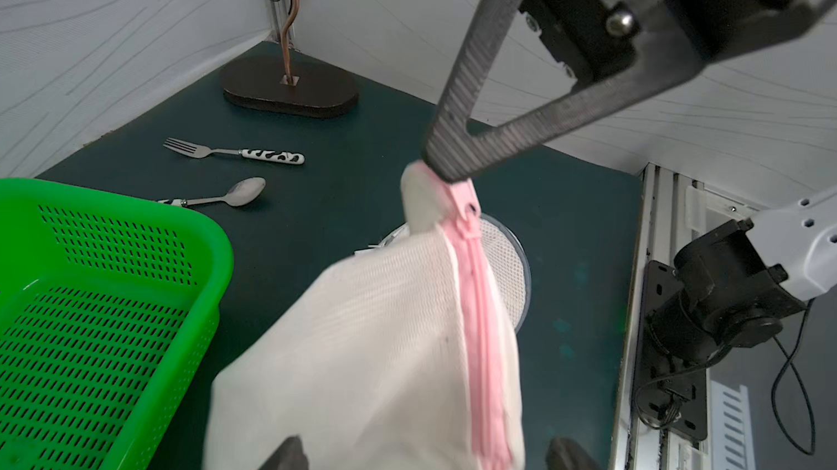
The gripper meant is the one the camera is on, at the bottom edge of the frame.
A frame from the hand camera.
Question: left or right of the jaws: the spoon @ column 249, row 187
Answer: Left

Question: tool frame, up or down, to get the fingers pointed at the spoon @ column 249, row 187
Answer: Down

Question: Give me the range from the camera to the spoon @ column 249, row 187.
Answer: Around 46.5 cm

